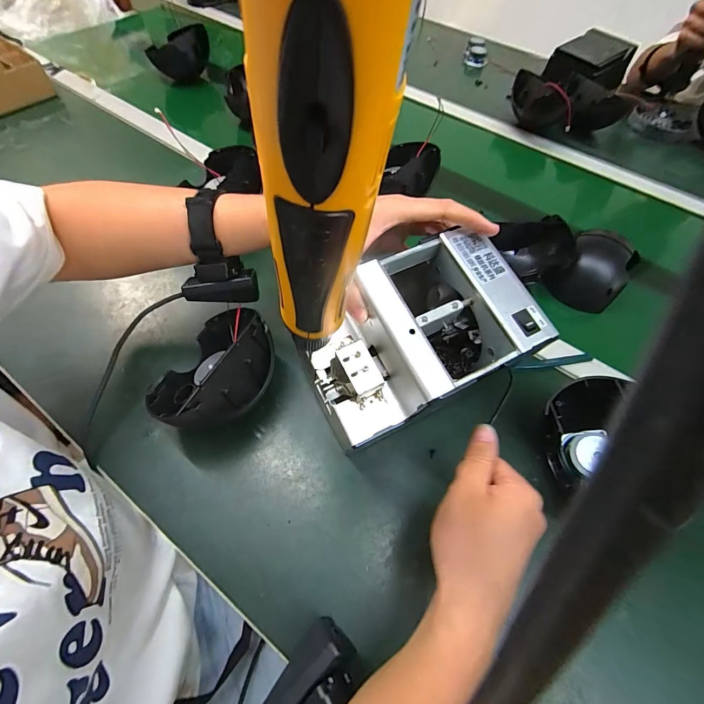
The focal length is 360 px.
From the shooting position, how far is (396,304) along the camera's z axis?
0.905 ft

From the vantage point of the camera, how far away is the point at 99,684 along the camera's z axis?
242 mm

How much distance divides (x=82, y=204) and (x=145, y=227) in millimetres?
54

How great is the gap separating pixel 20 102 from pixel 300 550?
896 mm

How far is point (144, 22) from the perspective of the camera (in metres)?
1.017

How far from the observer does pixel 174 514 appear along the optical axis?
323 mm

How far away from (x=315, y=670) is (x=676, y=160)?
1.031 metres

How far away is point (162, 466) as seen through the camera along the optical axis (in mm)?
340

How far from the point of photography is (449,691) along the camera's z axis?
19.6cm

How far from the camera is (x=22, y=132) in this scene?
0.641 meters

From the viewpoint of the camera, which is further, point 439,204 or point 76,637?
point 439,204

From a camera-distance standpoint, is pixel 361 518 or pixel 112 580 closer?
pixel 112 580

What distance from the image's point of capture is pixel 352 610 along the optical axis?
0.296 metres

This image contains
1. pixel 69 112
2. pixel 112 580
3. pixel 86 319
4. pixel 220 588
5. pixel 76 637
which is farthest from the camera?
pixel 69 112

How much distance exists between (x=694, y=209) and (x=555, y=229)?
35.8cm

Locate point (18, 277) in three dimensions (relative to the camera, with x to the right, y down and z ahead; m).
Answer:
(-0.255, -0.057, 0.272)

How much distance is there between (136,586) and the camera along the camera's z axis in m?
0.292

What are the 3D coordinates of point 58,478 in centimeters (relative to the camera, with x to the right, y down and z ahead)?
(-20.4, 8.8, 24.8)

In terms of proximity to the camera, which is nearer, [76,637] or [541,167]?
[76,637]

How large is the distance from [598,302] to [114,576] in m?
0.596

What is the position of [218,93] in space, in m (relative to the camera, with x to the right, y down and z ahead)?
(-0.282, -0.547, 0.755)

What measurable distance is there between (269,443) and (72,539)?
16.6 centimetres

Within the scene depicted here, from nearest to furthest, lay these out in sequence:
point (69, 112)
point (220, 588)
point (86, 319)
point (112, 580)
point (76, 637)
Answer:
point (76, 637), point (112, 580), point (220, 588), point (86, 319), point (69, 112)
